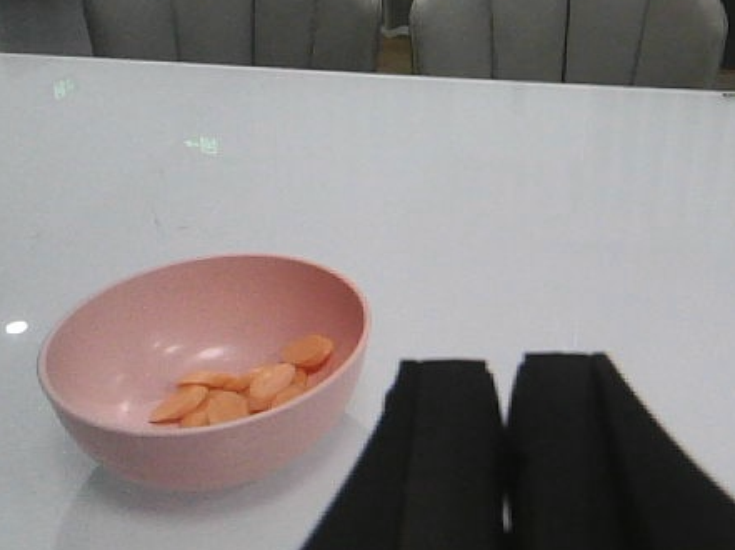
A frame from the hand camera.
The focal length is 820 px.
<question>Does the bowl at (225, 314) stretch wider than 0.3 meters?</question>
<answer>no</answer>
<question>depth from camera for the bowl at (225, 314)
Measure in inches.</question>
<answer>16.1 inches</answer>
